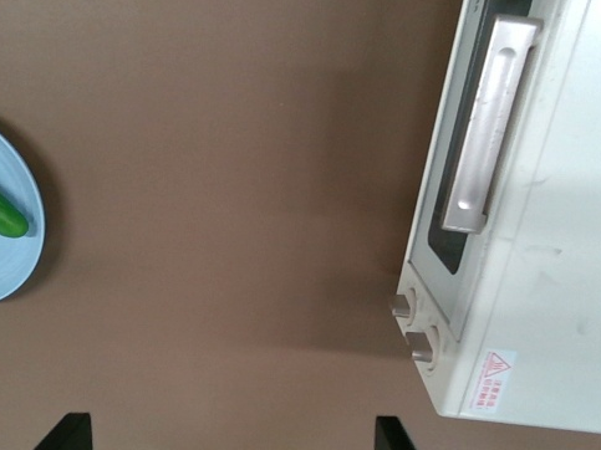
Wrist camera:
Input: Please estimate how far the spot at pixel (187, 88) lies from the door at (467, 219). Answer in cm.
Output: 30 centimeters.
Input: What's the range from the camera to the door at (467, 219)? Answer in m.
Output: 0.33 meters.
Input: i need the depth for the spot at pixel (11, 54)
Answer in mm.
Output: 454 millimeters.
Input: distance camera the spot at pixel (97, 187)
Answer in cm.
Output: 50 centimeters.
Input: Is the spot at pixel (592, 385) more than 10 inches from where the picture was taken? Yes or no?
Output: Yes.
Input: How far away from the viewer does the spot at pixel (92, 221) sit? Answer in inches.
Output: 20 inches.
